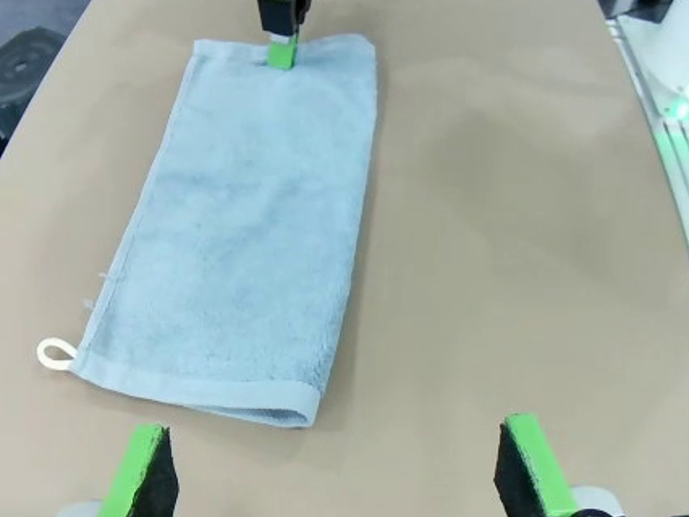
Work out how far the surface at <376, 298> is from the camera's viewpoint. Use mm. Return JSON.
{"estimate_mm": 396}
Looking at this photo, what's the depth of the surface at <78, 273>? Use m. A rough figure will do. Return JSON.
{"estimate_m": 0.40}
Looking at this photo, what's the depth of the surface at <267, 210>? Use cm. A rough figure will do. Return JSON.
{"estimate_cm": 43}
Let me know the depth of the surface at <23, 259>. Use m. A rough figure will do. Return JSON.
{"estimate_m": 0.40}
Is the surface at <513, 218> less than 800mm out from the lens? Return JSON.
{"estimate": true}
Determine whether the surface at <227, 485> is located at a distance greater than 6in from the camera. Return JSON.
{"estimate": true}
